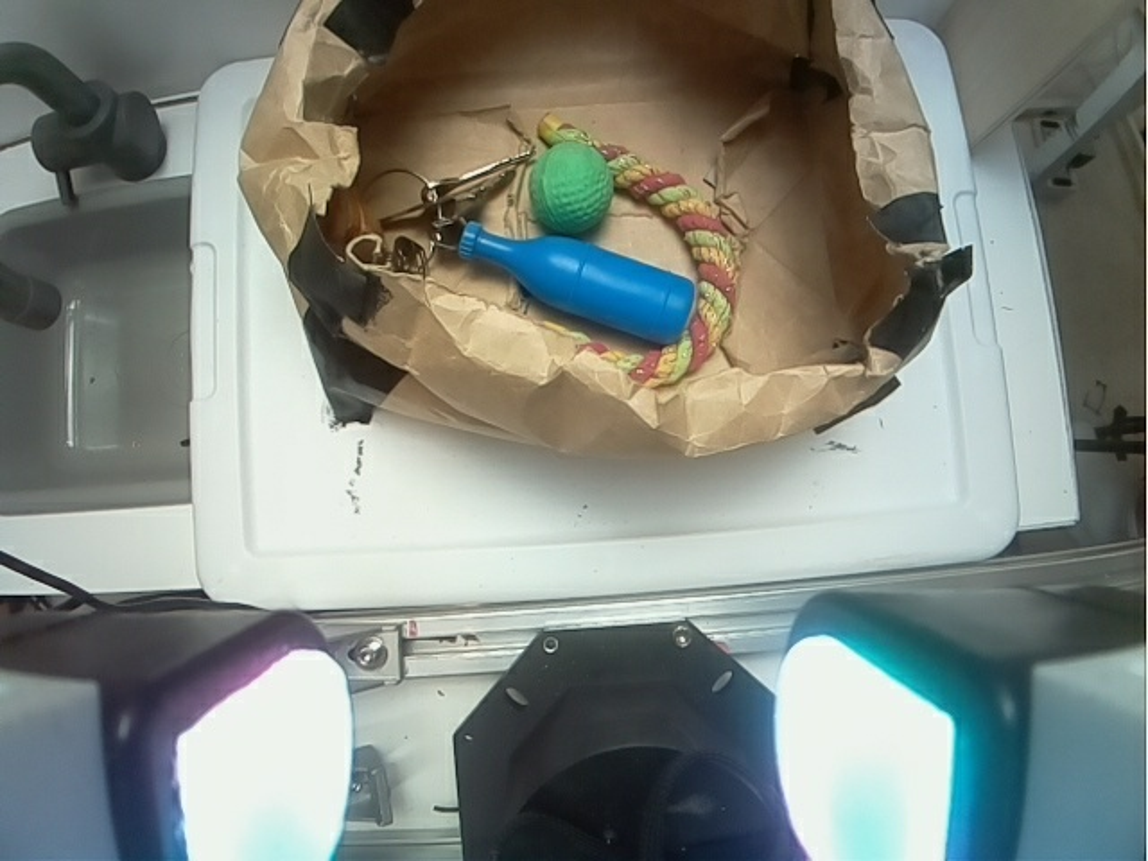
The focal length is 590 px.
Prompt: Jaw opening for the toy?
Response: 1.3in.

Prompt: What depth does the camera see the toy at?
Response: 10.6in.

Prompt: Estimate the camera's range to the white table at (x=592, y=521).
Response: 11.3in.

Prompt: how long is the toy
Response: 4.4in.

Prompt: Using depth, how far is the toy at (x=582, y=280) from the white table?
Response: 4.5in.

